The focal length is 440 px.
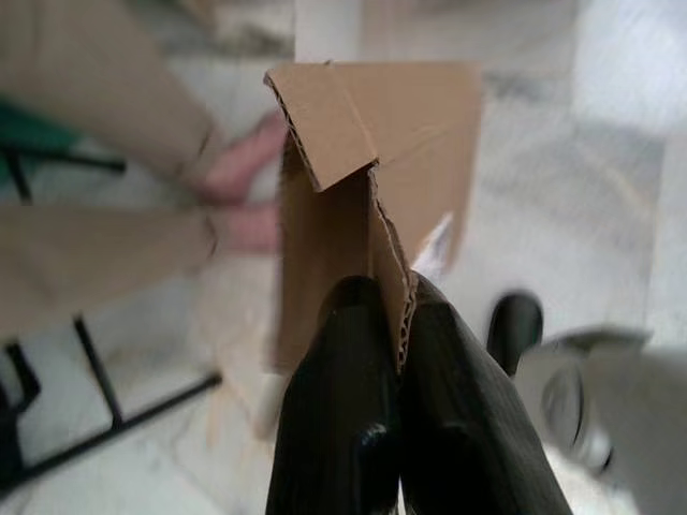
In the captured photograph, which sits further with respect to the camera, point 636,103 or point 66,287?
point 636,103

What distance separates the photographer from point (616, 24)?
637 mm

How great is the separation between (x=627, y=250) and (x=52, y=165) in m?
1.027

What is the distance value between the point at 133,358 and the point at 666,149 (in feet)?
3.073

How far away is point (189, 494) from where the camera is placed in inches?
30.35

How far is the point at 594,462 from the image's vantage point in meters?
0.267

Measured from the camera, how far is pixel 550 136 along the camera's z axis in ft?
2.110

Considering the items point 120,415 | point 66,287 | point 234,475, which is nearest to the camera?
point 66,287

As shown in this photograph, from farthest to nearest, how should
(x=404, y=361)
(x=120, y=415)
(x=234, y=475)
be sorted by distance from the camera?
(x=234, y=475) → (x=120, y=415) → (x=404, y=361)

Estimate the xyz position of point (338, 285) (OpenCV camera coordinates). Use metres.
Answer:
(-0.002, 0.005, 0.077)

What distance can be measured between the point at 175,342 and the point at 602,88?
0.809 metres

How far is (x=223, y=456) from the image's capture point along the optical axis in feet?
2.478

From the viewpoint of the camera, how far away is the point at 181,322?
79.2 centimetres

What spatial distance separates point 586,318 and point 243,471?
0.603m

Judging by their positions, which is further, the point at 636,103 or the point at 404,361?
the point at 636,103

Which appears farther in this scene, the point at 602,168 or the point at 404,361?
the point at 602,168

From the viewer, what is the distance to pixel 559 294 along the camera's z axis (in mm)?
628

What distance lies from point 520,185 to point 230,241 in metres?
0.450

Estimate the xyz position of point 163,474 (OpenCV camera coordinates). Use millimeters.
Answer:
(-331, 395, 785)

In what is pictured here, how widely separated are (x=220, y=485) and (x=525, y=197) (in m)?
0.692

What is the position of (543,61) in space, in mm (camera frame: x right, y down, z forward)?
(294, -291, 652)

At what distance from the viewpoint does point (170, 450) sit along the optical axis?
2.570 feet

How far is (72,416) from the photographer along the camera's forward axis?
2.777 ft
